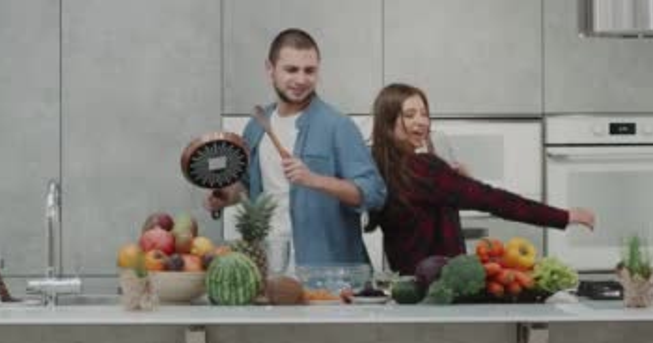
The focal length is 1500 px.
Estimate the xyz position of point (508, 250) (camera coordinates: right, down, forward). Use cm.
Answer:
(52, 23, 432)

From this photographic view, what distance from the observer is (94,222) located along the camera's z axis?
596cm

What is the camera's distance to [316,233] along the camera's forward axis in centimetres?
567

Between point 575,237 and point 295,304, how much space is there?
2.12 metres

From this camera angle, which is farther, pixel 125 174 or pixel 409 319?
pixel 125 174

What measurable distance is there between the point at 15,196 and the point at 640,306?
2.78 meters

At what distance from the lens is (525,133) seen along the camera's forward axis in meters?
5.97

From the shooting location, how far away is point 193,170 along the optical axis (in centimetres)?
479

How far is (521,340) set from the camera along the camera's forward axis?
13.4 feet

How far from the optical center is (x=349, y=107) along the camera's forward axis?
592 cm

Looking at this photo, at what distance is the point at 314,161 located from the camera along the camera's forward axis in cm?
568

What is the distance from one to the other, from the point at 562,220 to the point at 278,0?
1662 mm

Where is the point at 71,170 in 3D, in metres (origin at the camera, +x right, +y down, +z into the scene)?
(-1.01, 0.00, 5.94)

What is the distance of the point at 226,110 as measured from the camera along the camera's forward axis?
5938 mm

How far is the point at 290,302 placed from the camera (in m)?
4.18

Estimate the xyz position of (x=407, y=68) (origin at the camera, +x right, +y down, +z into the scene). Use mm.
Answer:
(323, -412, 5949)

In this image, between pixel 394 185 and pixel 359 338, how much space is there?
1.42 meters

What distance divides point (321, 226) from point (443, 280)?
1506mm

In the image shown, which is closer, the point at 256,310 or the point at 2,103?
the point at 256,310

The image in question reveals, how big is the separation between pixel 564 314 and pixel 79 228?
2544 mm
